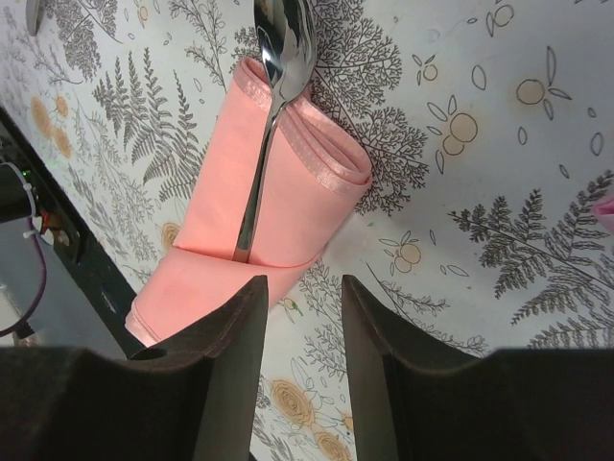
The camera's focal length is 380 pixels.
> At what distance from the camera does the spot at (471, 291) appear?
~16.3 cm
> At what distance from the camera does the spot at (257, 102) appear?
~17.1 cm
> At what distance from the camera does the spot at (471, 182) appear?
~14.8 cm
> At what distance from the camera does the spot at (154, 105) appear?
~25.2 cm
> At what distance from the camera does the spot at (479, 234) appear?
~15.3 cm
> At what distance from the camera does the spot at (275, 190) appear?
~18.4 cm
